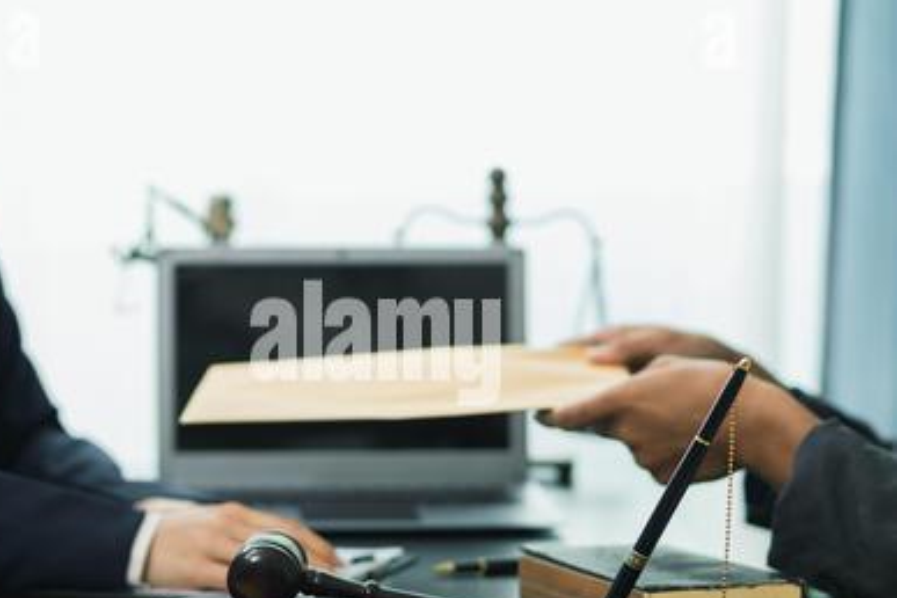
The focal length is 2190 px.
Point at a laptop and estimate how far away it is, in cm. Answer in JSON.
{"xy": [348, 453], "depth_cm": 206.6}
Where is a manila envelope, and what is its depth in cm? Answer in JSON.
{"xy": [399, 383], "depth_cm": 130.5}
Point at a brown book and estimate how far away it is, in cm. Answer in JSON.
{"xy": [659, 594], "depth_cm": 118.1}
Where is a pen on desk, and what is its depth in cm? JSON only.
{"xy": [666, 508], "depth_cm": 111.0}
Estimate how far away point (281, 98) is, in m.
2.801
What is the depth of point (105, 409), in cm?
282.1
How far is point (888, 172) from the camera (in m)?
2.719
